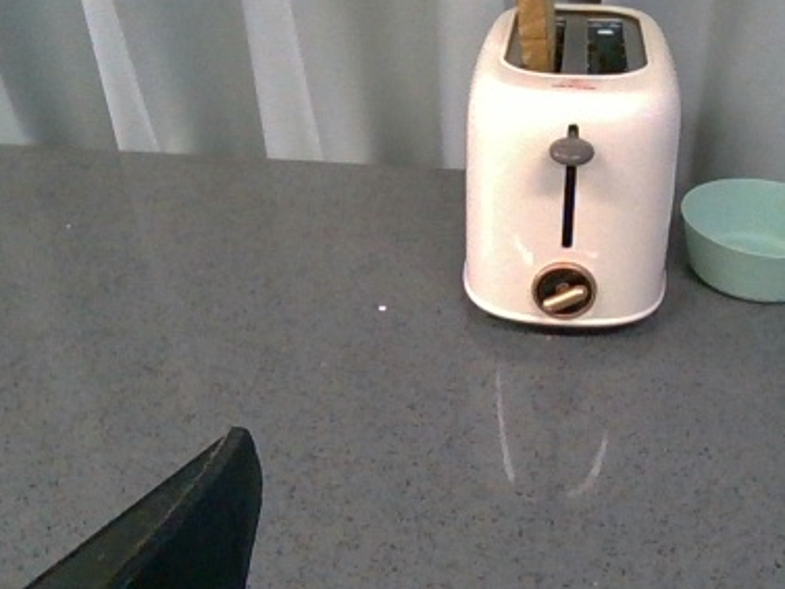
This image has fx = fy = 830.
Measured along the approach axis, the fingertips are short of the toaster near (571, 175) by 0.361 metres.
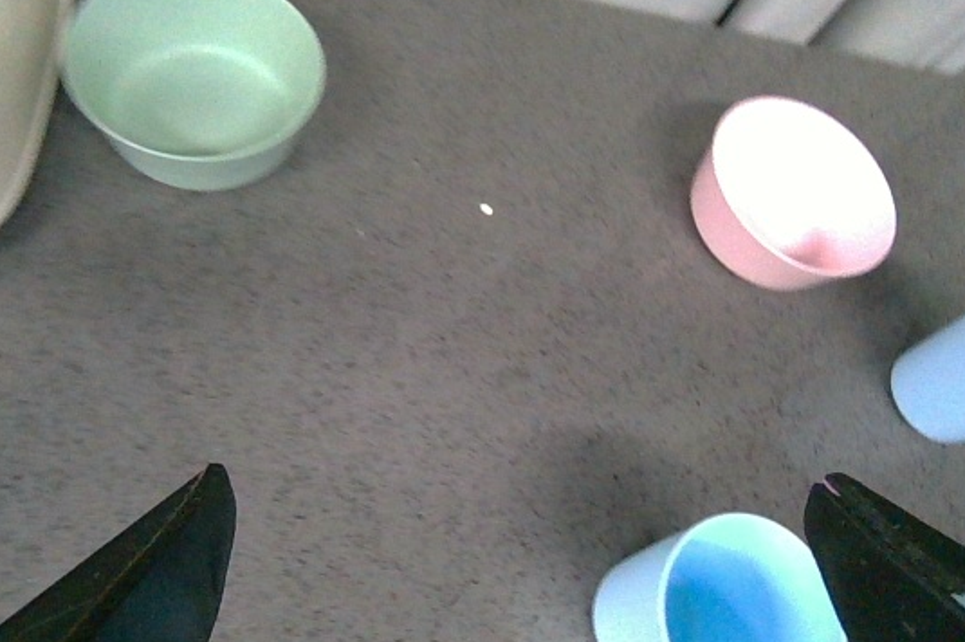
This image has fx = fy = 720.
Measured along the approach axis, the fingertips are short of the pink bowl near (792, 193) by 0.354 metres.
